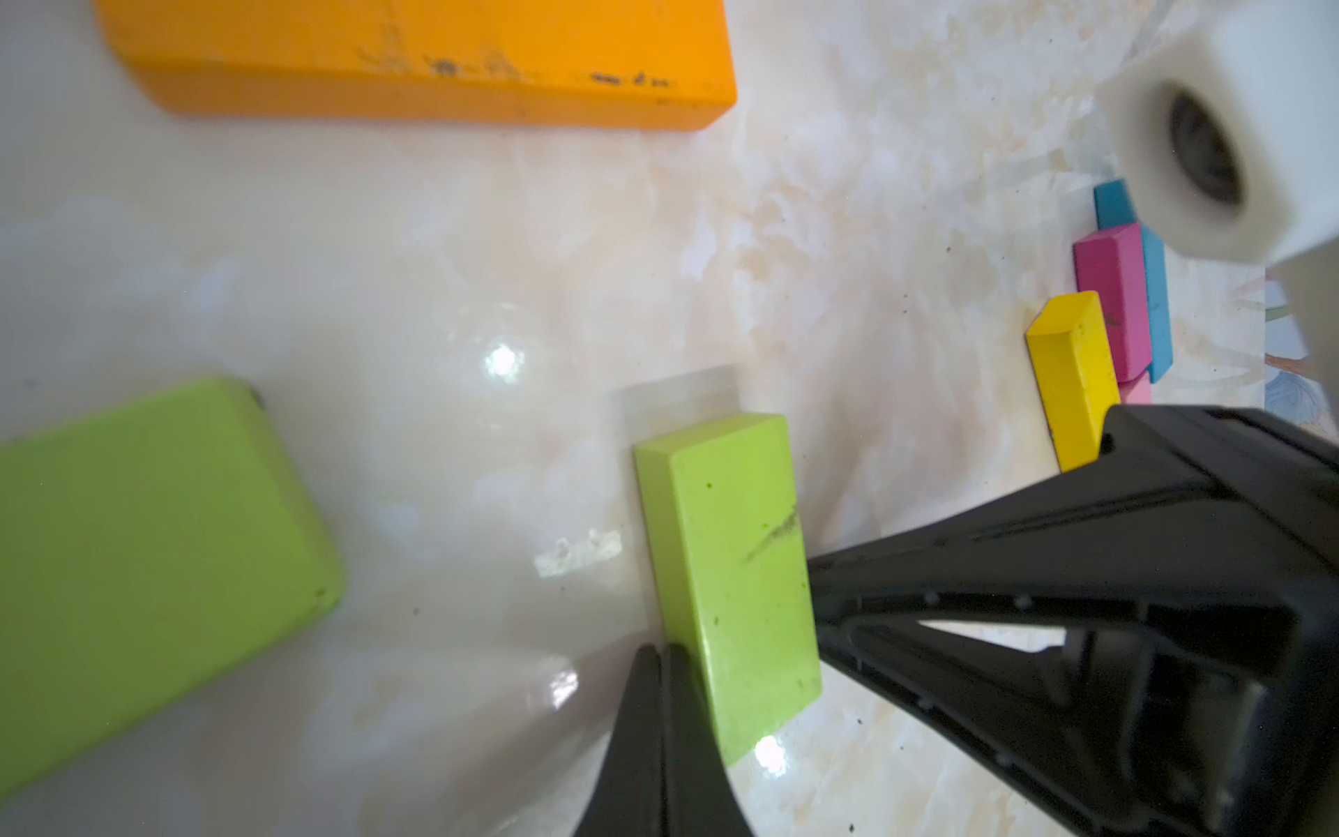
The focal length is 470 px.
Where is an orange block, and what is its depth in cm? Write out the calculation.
Pixel: (421, 65)
Edge pixels: (122, 65), (733, 65)
Apparent size = 733 - 122 = 611 px
True size ≈ 8.4 cm
Depth = focal length * true size / apparent size = 470 * 8.4 / 611 = 6.5 cm
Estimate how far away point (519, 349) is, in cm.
8.3
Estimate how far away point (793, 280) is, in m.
0.12
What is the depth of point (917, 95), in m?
0.14
